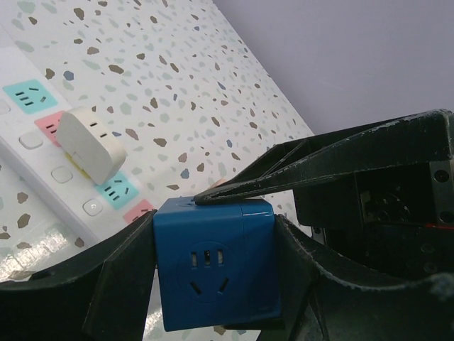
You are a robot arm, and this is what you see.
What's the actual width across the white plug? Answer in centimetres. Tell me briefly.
About 6.7 centimetres across.

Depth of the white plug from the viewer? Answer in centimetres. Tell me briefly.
Somewhere near 24.1 centimetres.

